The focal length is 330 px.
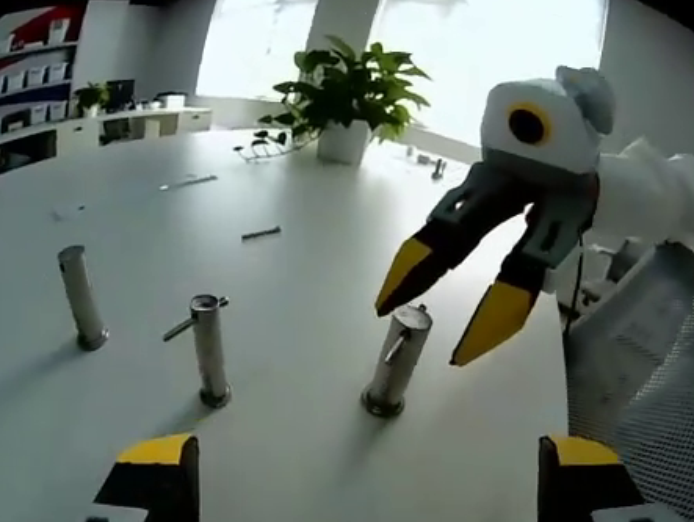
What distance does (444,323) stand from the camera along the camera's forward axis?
10.79 inches

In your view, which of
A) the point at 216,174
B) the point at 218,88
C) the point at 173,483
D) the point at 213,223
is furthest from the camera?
the point at 218,88

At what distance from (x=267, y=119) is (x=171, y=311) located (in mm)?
731

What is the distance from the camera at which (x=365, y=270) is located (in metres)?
0.334

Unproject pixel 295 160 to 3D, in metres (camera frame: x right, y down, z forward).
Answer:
(-0.128, -0.250, 0.793)

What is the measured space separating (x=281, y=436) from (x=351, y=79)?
85.4cm

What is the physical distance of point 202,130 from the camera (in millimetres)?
2931

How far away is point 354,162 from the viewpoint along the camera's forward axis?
891 millimetres

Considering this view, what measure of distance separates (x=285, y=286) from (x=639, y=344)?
13.04 inches

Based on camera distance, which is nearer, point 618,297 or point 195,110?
point 618,297

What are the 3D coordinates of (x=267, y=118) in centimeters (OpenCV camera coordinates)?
(-21.4, -38.5, 81.8)

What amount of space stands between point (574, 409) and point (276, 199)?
45.8cm

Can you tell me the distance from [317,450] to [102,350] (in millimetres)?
152

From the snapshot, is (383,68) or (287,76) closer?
(383,68)

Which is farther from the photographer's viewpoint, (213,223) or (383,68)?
(383,68)

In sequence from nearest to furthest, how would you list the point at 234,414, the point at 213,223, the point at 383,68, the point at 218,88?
the point at 234,414, the point at 213,223, the point at 383,68, the point at 218,88

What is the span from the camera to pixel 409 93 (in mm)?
768

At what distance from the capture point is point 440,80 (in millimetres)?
2208

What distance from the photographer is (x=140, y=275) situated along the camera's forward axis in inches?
9.84

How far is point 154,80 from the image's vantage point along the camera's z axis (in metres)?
3.963

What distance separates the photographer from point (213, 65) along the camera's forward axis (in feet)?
11.055

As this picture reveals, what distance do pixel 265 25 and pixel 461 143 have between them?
98.94 inches

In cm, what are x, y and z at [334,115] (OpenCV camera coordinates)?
(-3.4, -36.2, 76.9)
